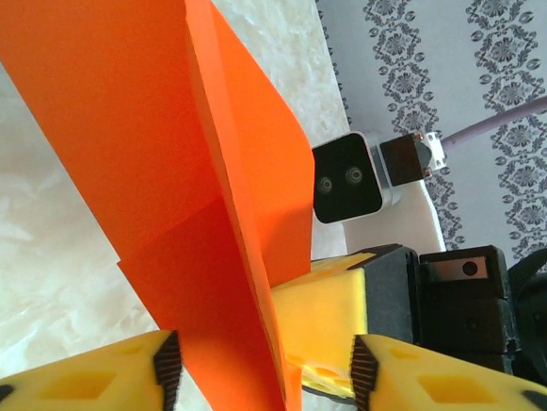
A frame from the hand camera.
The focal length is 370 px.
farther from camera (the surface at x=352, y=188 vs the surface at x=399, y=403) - The surface at x=352, y=188
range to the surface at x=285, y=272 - 13.6 cm
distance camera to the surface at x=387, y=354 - 7.7 cm
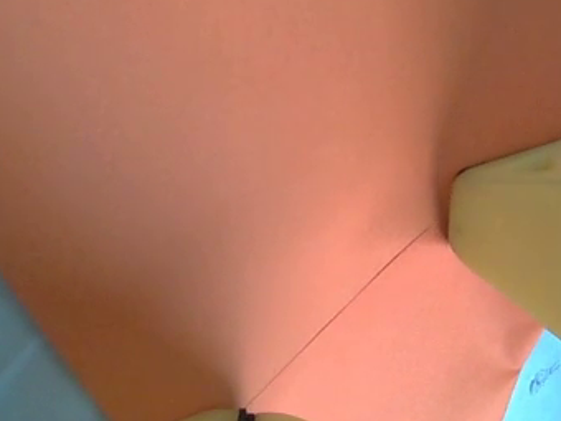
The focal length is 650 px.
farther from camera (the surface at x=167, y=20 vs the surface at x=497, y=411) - The surface at x=497, y=411
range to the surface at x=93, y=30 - 6.6 cm
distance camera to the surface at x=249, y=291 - 9.0 cm
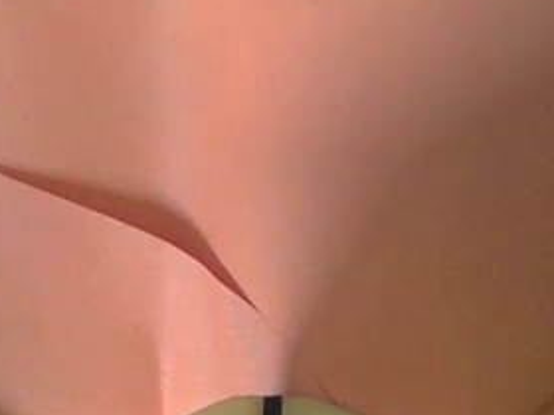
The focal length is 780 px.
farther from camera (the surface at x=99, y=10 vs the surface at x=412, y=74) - The surface at x=99, y=10
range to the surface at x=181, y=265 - 9.4 cm
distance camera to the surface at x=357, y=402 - 8.6 cm
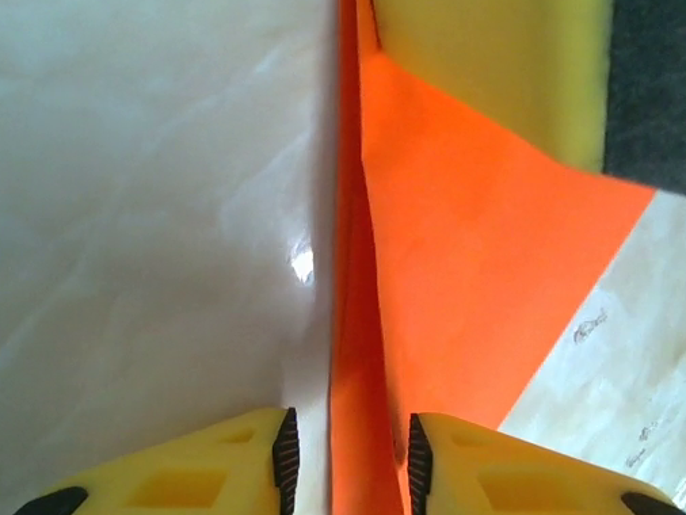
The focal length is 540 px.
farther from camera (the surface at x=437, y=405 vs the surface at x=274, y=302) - The surface at x=437, y=405
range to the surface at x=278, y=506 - 8.6 cm
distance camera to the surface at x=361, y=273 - 9.8 cm
